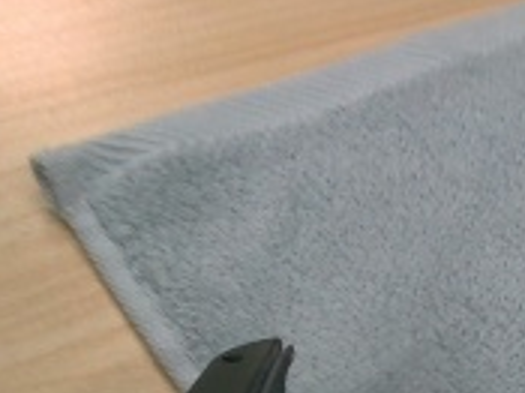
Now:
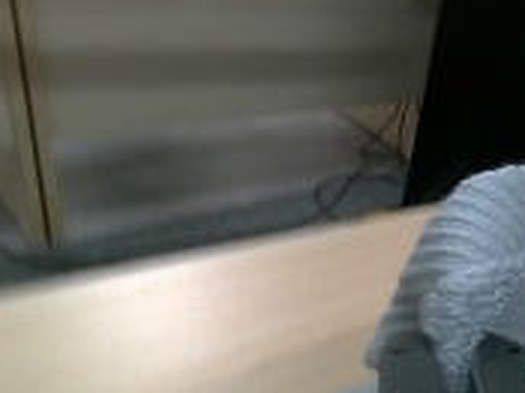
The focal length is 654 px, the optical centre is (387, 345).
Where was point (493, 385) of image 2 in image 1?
on the gripper
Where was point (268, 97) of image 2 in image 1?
out of view
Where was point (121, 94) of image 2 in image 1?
out of view
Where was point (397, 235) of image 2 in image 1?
out of view
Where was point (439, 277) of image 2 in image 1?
moved
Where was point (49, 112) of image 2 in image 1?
out of view
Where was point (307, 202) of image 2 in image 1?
out of view
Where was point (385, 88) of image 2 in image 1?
out of view
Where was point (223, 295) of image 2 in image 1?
out of view
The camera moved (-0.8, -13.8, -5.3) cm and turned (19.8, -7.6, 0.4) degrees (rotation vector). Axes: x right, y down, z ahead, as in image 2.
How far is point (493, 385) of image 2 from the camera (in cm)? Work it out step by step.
Same point in image 1: it moves with the camera, so can't triangulate
Depth ≈ 9.5 cm
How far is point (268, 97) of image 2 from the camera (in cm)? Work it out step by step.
Same point in image 1: out of view, so can't triangulate
Depth ≈ 162.0 cm
